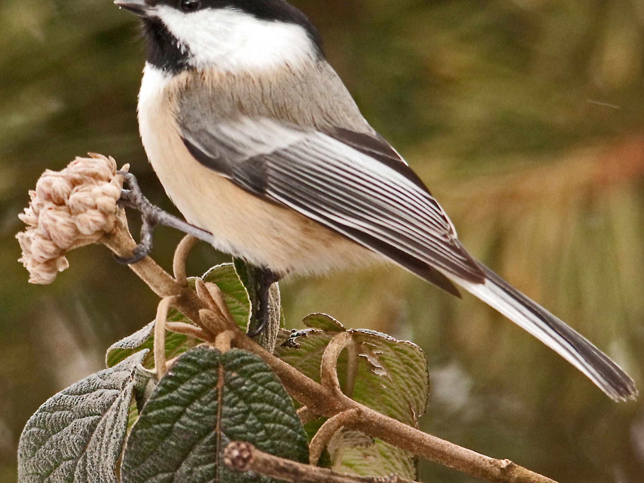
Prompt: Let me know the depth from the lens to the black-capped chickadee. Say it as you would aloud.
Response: thirty-two centimetres

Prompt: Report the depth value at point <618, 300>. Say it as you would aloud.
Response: thirty-six centimetres

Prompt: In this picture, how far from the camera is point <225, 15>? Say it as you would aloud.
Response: thirty-four centimetres

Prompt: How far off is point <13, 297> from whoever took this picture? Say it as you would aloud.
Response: forty-one centimetres

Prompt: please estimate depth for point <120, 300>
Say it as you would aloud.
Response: forty-three centimetres

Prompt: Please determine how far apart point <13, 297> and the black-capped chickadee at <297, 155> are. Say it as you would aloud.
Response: thirteen centimetres

